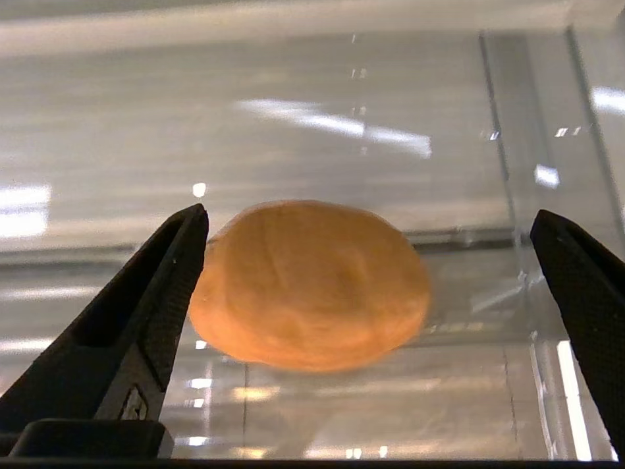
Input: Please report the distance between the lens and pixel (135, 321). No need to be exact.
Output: 8 cm
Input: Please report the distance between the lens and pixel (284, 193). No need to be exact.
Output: 23 cm
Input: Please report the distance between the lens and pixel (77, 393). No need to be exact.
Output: 7 cm
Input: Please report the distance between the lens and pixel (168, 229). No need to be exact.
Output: 11 cm
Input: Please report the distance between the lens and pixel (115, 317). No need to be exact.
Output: 8 cm
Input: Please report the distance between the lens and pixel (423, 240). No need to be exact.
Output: 22 cm
